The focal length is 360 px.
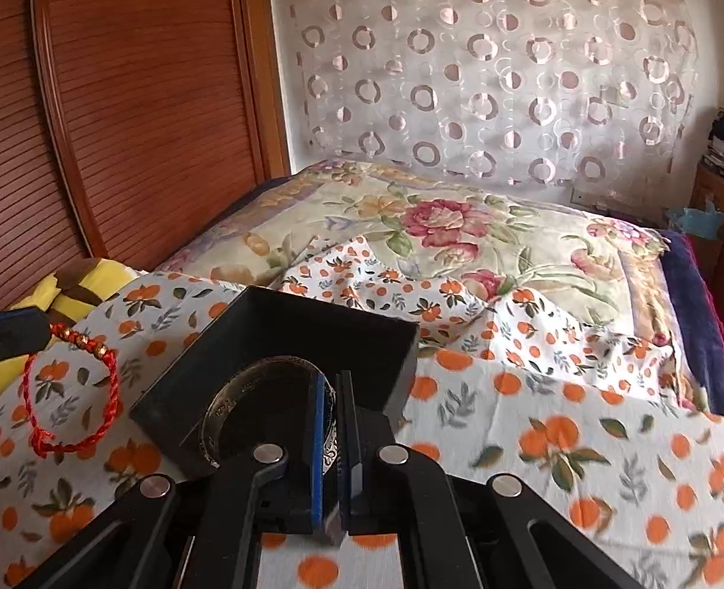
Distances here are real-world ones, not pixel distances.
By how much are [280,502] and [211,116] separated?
3.897ft

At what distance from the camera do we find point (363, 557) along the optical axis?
0.504ft

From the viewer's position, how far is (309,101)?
6.510 ft

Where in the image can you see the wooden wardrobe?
[8, 130]

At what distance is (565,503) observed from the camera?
163mm

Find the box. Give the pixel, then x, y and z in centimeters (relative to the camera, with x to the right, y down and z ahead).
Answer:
(308, 332), at (-3.6, 2.6, 24.4)

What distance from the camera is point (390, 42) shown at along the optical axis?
5.267ft

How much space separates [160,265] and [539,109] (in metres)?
1.820

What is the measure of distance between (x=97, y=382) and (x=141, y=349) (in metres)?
0.054

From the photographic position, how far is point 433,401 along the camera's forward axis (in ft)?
0.772

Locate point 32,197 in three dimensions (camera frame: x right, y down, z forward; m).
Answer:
(-0.745, -0.225, 0.546)

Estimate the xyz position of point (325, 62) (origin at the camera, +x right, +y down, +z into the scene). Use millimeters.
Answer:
(-187, -1358, 1799)

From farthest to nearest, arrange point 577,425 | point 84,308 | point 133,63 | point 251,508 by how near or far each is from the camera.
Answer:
point 133,63, point 84,308, point 577,425, point 251,508

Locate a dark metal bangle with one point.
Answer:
(237, 396)

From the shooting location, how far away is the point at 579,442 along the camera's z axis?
0.195 m

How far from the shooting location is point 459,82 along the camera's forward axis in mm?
1613

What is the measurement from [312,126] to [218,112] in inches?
46.56

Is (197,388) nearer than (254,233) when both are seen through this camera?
Yes

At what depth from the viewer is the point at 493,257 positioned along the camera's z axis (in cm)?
88.0

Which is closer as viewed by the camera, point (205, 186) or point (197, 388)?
point (197, 388)
